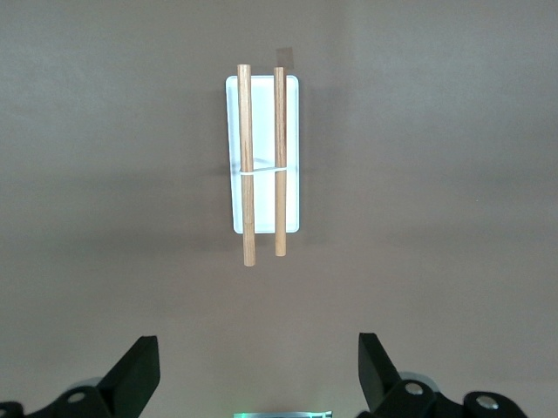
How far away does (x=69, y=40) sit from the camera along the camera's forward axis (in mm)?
469

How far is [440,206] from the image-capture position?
558 millimetres

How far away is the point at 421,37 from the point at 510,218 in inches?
13.12

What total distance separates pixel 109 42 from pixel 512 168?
64.5 cm

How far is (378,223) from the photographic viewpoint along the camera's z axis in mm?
561

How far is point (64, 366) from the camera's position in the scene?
609mm

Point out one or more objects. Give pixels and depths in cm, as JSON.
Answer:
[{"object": "rack", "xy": [247, 157], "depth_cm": 39.6}]

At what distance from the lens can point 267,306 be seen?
595 millimetres

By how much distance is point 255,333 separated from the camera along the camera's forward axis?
608 millimetres

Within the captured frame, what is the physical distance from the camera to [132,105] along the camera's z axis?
49.6cm

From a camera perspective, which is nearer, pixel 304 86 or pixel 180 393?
pixel 304 86

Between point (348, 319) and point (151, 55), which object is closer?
point (151, 55)

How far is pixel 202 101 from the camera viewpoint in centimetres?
49.8

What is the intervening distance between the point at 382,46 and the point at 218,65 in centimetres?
24.0

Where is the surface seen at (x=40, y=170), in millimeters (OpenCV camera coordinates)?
(-371, -65, 515)

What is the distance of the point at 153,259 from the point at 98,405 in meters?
0.49

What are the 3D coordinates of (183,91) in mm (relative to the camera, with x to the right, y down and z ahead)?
(-144, -179, 494)

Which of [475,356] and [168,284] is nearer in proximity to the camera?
[168,284]
